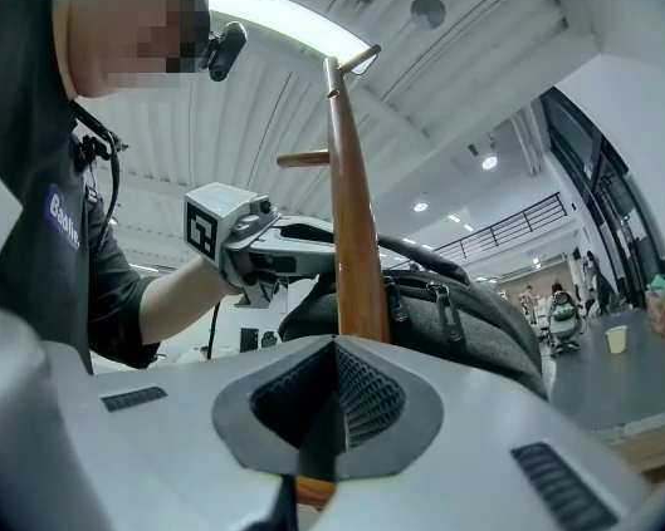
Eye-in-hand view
Distance from the pole located at (356, 245) to pixel (391, 245)? In cm, please.
Answer:
Approximately 6 cm.
Depth comparison between pixel (240, 362) and pixel (468, 256): which is farther?
Answer:
The more distant is pixel (468, 256).
How far does the pole located at (356, 245) lie from the point of view of this shot? In cm, please.
Answer:
13 cm, roughly.
Which sits closer to the camera, pixel (461, 158) or pixel (239, 128), in this frame?
Answer:
Pixel (239, 128), by the look of it.
Of the two, pixel (219, 334) and pixel (391, 245), which one is farther back?
Answer:
The more distant is pixel (219, 334).
